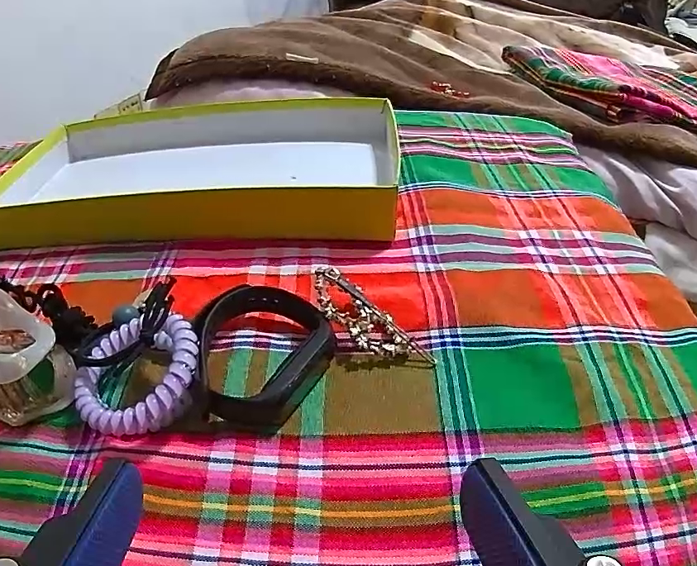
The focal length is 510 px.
Prompt: For point (17,20) and point (249,214), how much farther from the camera is the first?
1. 18.5 centimetres
2. 33.0 centimetres
3. 105.1 centimetres
4. 58.9 centimetres
Response: 4

Prompt: Point (689,171) to point (249,214), how far?
1. 23.6 centimetres
2. 50.6 centimetres
Response: 2

Prompt: Less than 26 centimetres between the lens and point (689,171)?
1. Yes
2. No
Response: 2

Prompt: Let me know whether point (67,349) is farther from the camera than 30 centimetres.
1. Yes
2. No
Response: 2

